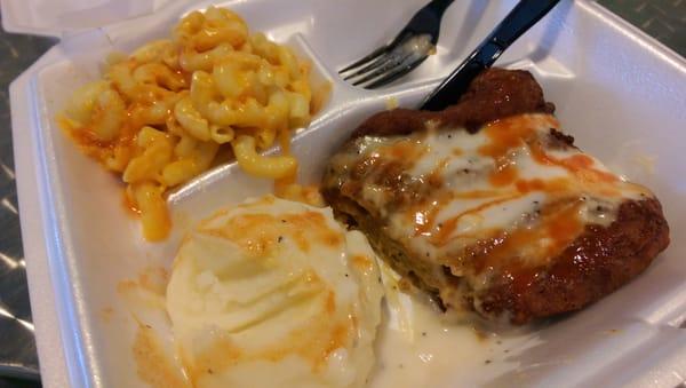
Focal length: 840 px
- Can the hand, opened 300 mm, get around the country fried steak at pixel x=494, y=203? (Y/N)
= Y
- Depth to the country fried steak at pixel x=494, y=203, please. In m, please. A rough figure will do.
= 0.30
